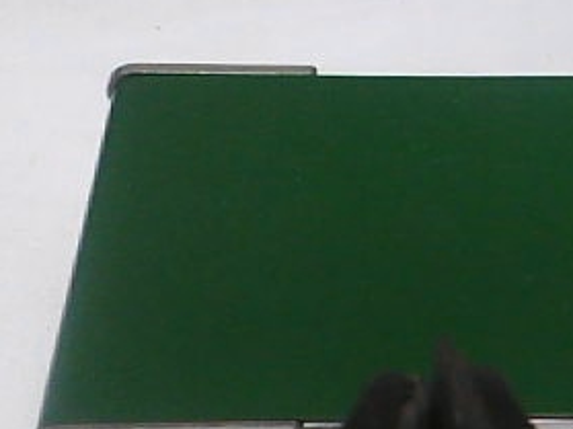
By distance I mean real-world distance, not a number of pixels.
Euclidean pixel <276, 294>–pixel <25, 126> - 200 mm
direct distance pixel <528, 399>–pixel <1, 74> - 316 mm
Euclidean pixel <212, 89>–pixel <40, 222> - 105 mm
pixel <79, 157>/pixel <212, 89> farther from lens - Pixel <79, 157>
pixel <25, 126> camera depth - 485 mm
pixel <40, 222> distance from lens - 448 mm
